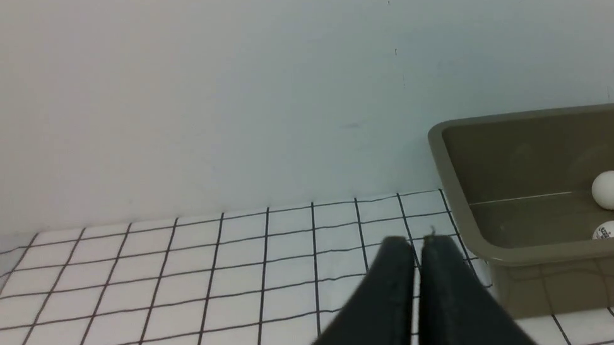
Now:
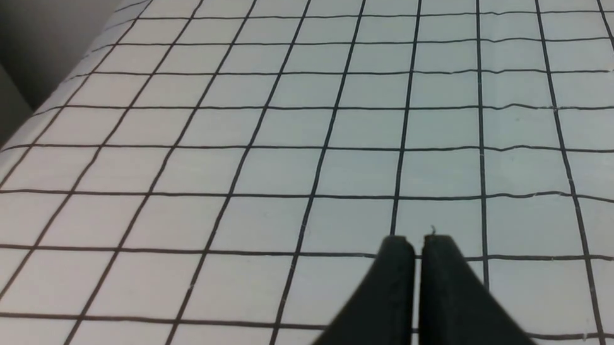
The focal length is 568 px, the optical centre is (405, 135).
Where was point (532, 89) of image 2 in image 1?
out of view
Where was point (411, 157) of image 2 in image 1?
out of view
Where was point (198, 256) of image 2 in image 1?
out of view
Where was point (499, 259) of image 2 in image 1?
out of view
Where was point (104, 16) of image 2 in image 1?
out of view
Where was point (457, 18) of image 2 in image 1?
[298, 288]
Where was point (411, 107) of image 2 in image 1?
out of view
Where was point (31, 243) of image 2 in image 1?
out of view
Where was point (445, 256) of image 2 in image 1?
on the gripper
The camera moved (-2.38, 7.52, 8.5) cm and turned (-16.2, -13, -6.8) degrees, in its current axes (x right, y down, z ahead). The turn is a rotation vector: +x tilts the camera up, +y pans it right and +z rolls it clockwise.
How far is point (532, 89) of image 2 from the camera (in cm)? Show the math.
Match in image 1: out of view, so can't triangulate
Estimated depth ≈ 37.6 cm
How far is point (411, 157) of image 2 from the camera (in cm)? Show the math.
Match in image 1: out of view, so can't triangulate
Estimated depth ≈ 33.5 cm
